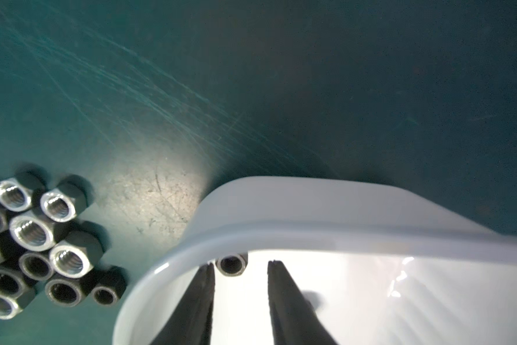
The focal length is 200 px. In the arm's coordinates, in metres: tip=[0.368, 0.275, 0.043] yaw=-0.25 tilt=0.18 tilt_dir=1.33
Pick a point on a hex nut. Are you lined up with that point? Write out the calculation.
Hex nut: pixel (63, 202)
Going straight down, the gripper lands at: (237, 255)
Gap right in the image: about -0.101 m
Gap up in the image: about 0.027 m
Image right, in the arm's axes = (cos(yaw), sin(yaw)) = (cos(-0.25), sin(-0.25)) = (0.969, -0.247)
Image up, in the arm's axes = (-sin(yaw), cos(yaw)) = (0.247, 0.969)
Move = gap right * image right + gap up * image up = -0.101 * (0.969, -0.247) + 0.027 * (0.247, 0.969) = (-0.091, 0.051) m
New position = tip + move = (0.368, 0.275) + (-0.091, 0.051) = (0.277, 0.326) m
Length of the move = sqrt((-0.091)^2 + 0.051^2) = 0.104 m
Lined up (within 0.02 m)? 0.104 >= 0.02, so no
